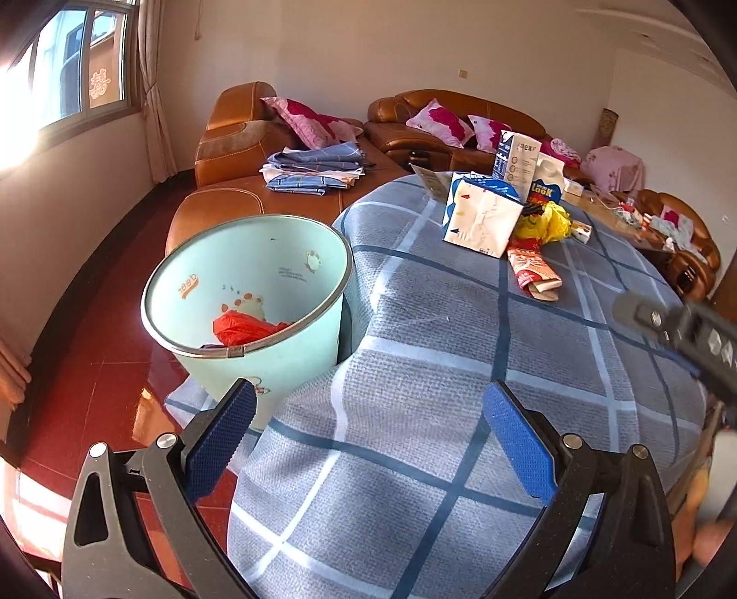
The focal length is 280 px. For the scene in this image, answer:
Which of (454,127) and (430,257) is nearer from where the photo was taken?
(430,257)

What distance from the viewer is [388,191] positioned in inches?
14.57

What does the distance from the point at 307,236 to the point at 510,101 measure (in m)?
3.21

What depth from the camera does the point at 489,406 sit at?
0.10 metres

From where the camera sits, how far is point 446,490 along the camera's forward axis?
0.557 ft

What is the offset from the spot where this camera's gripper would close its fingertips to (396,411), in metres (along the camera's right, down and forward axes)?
(0.018, 0.036, 0.045)

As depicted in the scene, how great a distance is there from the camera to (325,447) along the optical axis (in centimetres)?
21.1

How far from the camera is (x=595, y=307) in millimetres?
239

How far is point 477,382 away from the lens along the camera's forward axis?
162 millimetres

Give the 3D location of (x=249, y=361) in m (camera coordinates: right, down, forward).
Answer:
(-0.085, 0.041, 0.187)

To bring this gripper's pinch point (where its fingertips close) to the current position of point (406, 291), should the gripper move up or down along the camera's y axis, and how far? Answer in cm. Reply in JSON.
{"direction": "up", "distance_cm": 4.3}

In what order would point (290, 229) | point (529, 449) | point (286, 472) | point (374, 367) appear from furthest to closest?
point (290, 229), point (286, 472), point (374, 367), point (529, 449)

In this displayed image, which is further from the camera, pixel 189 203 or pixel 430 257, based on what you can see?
pixel 189 203

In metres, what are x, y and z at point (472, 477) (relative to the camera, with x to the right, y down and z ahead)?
(0.070, 0.119, 0.158)

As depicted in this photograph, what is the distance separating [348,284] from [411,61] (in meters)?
2.77

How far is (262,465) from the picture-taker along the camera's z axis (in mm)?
220

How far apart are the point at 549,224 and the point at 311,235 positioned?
11.68 inches

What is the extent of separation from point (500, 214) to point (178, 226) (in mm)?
939

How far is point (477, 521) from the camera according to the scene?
149mm

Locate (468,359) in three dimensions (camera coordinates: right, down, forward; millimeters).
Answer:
(64, 37, 174)

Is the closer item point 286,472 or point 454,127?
point 286,472

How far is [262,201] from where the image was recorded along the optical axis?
2.818 feet

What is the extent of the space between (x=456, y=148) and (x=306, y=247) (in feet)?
6.44

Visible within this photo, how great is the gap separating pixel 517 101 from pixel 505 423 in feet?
11.26

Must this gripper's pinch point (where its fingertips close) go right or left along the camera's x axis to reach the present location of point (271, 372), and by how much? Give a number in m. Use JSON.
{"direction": "left", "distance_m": 0.079}

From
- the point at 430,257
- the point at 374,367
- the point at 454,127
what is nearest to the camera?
the point at 374,367

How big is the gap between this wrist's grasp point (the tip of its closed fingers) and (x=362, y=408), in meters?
0.07
